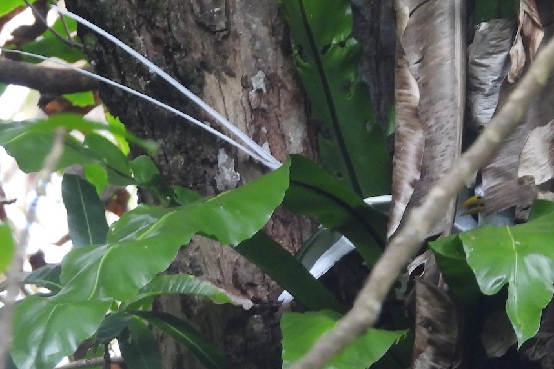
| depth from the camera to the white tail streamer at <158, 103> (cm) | 115.1 |
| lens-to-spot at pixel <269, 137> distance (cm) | 120.4 |
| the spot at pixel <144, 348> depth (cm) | 114.3 |
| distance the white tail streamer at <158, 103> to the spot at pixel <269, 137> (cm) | 14.4 |
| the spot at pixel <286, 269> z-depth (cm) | 105.5 |
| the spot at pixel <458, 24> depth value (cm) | 112.7 |
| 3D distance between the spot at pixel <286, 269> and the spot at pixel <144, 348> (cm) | 21.3 |
